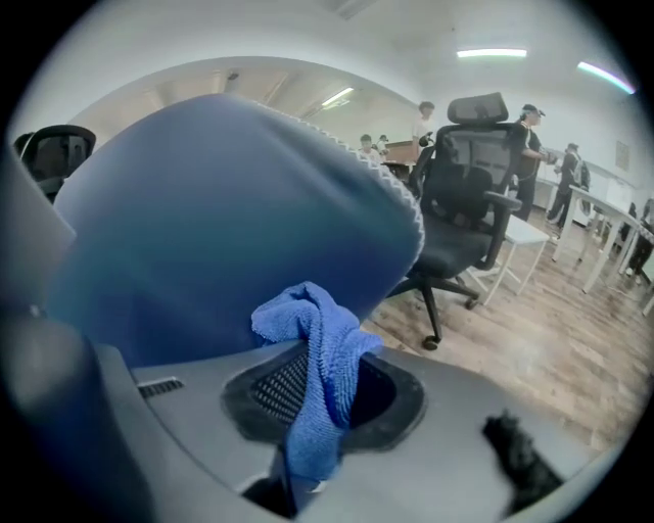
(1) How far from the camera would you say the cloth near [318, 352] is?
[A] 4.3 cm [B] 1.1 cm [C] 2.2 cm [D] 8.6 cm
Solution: D
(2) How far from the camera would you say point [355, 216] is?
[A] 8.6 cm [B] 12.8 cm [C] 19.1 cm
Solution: B
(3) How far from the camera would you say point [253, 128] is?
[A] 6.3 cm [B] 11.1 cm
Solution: B
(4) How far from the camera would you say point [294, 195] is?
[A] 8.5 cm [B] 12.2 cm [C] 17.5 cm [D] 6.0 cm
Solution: B
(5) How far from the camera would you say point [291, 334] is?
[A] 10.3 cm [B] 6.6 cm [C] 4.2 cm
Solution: A
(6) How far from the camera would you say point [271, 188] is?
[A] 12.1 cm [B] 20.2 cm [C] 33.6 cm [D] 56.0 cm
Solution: A
